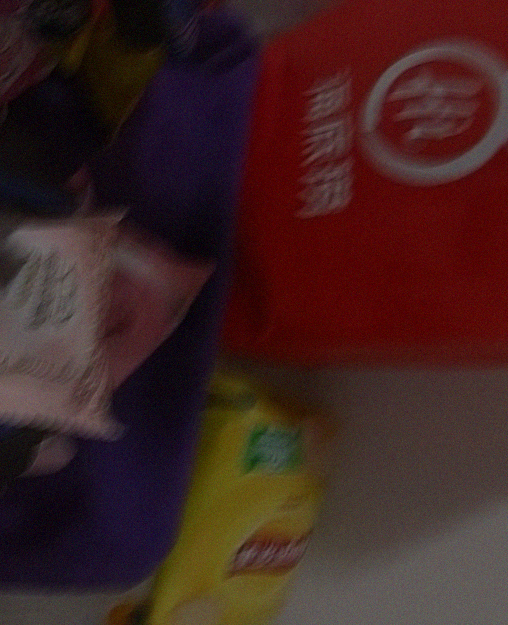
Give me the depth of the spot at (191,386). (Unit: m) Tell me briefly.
0.210 meters, roughly.

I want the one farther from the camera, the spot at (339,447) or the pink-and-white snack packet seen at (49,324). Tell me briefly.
That would be the spot at (339,447).

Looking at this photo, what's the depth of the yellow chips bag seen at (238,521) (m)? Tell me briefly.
0.222 meters.

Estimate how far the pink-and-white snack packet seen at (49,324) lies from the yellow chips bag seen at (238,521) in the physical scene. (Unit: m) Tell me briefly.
I'd say 0.182 meters.

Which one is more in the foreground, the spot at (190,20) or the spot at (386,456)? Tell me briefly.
The spot at (190,20) sits closer.

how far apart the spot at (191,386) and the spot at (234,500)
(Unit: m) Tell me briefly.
0.073 meters

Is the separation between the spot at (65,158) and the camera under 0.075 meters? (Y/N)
N

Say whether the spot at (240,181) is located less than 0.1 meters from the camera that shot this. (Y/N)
N

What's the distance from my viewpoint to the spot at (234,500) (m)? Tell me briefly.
The camera is 0.220 meters from the spot at (234,500).

